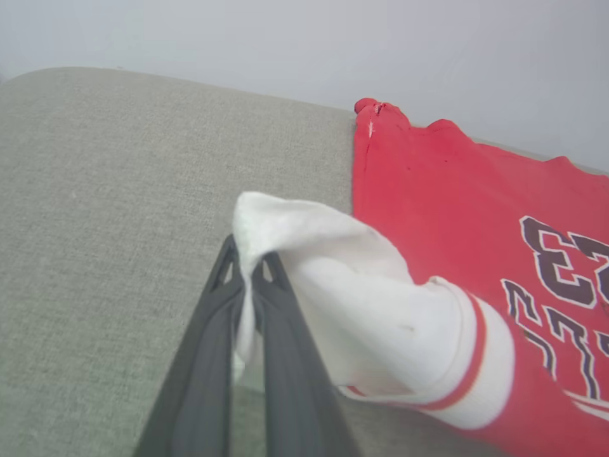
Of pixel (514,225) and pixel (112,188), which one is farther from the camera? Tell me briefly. Pixel (514,225) is further away.
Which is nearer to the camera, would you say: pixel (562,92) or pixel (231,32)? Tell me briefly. Pixel (231,32) is closer.
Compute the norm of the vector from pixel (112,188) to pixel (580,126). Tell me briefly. About 79.1 centimetres apart.
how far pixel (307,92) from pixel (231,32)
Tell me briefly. About 16.3 centimetres.
